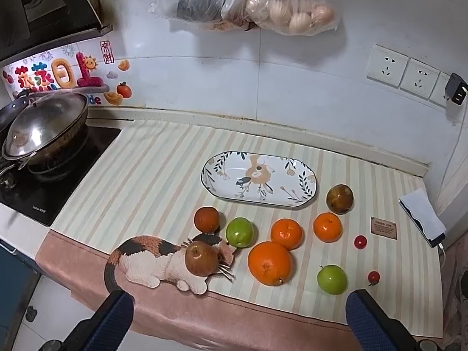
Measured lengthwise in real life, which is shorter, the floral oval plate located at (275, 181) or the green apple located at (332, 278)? The green apple
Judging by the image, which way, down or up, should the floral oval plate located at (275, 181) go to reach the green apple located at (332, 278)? Down
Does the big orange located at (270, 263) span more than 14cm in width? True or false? False
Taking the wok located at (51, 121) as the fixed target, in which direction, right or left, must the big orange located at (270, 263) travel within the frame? Left
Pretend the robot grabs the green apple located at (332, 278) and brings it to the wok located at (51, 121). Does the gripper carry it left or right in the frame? Left
